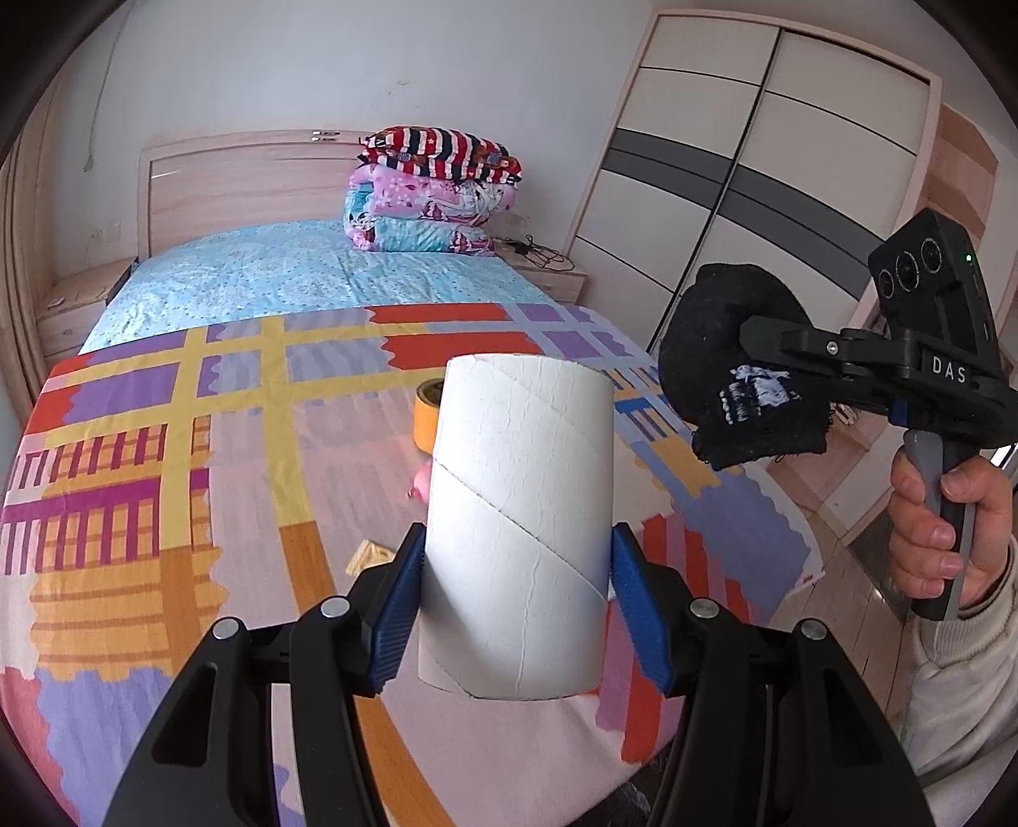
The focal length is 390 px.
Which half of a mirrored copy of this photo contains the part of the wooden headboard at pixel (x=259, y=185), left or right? right
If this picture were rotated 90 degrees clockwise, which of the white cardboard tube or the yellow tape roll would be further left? the white cardboard tube
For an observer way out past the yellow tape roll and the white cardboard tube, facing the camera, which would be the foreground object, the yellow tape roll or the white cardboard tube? the yellow tape roll
